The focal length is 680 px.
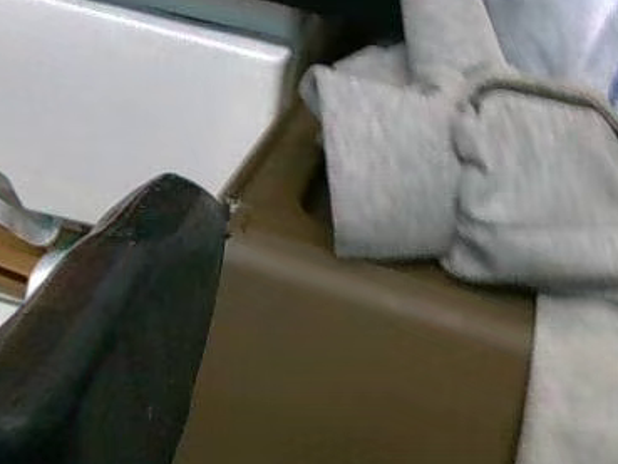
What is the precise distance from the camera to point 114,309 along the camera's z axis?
6.7 centimetres

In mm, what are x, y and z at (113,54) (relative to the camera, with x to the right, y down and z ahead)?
(-106, -97, 378)

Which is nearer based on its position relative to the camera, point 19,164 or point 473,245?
point 473,245

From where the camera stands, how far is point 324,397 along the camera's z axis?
0.865 feet

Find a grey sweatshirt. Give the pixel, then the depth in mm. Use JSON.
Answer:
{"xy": [610, 228], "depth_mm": 229}

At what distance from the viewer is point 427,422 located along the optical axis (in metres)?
0.26

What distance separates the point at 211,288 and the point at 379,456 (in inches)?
7.37

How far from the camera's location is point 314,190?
0.29m

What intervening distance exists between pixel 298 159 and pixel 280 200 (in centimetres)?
3.3

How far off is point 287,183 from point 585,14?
6.43 inches

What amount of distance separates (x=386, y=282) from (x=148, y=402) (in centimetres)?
18.2

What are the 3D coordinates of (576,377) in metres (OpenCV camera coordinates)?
(0.098, 0.053, 0.242)

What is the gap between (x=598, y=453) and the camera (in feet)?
0.77

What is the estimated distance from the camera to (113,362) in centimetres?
6.5

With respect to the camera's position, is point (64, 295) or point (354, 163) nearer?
point (64, 295)

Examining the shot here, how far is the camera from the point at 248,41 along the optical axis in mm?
367

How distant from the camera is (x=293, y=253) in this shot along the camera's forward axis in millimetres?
256

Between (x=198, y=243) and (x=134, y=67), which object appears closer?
(x=198, y=243)
